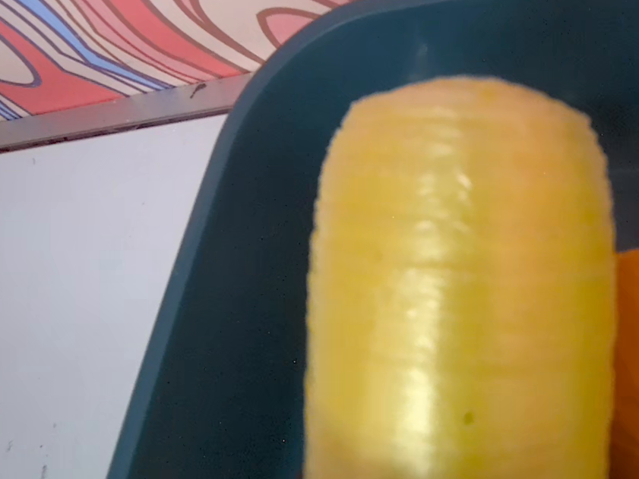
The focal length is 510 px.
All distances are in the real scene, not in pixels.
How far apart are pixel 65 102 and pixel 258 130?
0.270m

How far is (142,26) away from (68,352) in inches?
6.46

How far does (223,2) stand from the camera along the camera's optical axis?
271 millimetres

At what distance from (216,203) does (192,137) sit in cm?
13.7

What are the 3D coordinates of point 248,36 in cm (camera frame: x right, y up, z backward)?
(-3.8, 10.7, -29.2)

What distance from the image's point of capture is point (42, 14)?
31.3 cm

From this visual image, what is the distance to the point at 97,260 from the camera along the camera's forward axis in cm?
31.2

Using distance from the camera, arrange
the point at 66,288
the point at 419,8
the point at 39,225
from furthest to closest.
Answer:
the point at 39,225 > the point at 66,288 > the point at 419,8

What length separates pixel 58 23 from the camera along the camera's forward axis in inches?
12.46

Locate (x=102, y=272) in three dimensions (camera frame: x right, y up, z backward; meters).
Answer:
(-0.108, -0.013, -0.307)

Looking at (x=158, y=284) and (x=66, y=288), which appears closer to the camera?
(x=158, y=284)

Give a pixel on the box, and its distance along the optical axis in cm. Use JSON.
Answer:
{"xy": [523, 33], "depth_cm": 13.9}

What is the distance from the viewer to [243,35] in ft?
0.955

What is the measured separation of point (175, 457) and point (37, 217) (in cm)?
23.2

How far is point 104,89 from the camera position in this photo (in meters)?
0.372

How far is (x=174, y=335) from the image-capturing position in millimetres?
168

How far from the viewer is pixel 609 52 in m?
0.134

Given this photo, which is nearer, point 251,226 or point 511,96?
point 511,96
